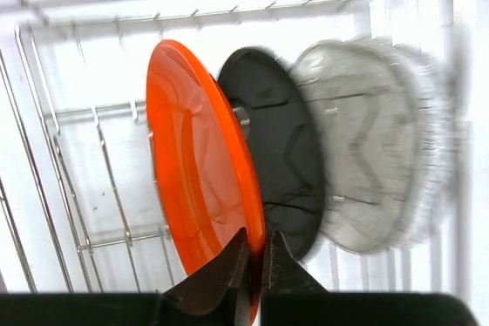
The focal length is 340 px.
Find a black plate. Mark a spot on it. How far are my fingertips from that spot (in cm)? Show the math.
Where the fingertips would meet: at (260, 237), depth ≈ 14.9 cm
Black plate: at (279, 160), depth ≈ 21.4 cm
Ahead = object depth - fingertip depth = 21.4 - 14.9 = 6.5 cm
Right of the fingertips ≈ 1.0 cm
Down from the fingertips ≈ -4.0 cm
Distance = √(ahead² + right² + down²) = √(6.5² + 1.0² + (-4.0)²) = 7.7 cm
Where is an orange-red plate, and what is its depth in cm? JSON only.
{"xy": [196, 173], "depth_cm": 21.2}
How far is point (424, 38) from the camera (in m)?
0.318
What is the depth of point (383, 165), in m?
0.213
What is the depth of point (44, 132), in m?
0.280
